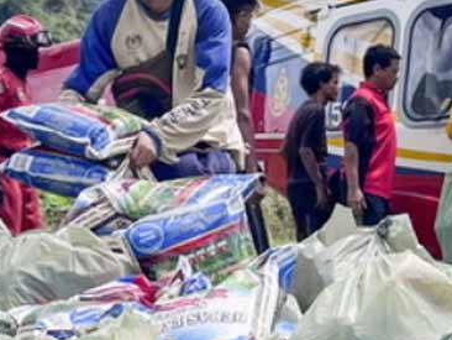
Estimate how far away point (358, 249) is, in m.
3.990
